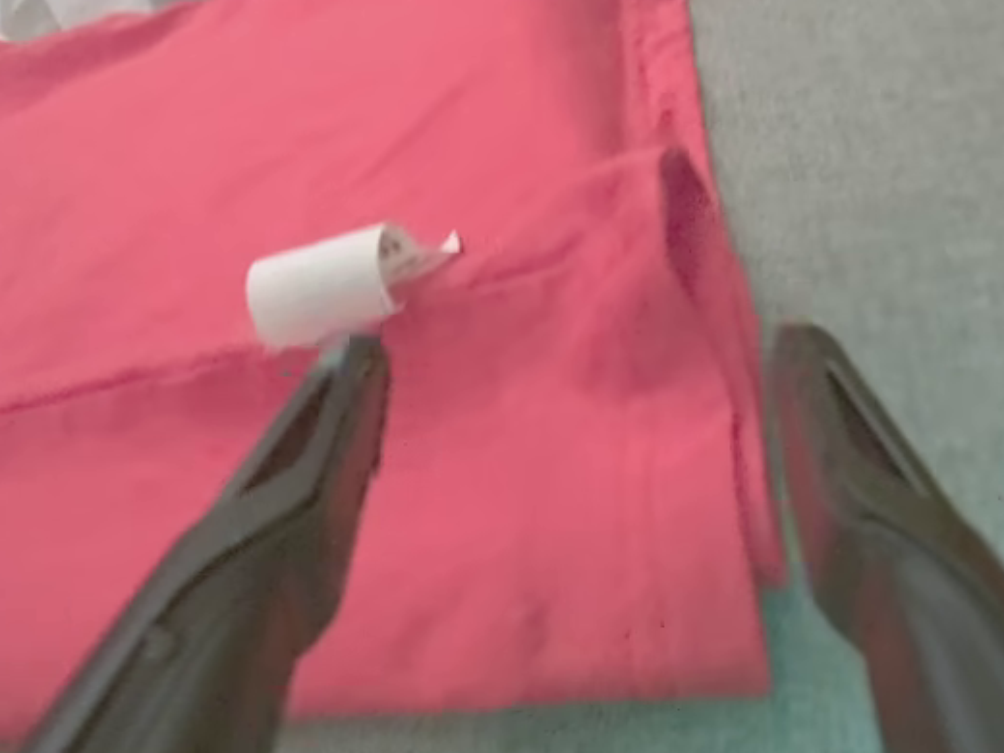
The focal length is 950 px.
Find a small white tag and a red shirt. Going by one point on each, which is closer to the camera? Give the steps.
Small white tag: at (327, 280), depth ≈ 15.3 cm
Red shirt: at (103, 286), depth ≈ 22.1 cm
Compare the depths: 15.3 < 22.1
Closer to the camera: small white tag
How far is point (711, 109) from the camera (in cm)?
20.7
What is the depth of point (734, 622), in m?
0.121
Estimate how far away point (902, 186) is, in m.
0.177
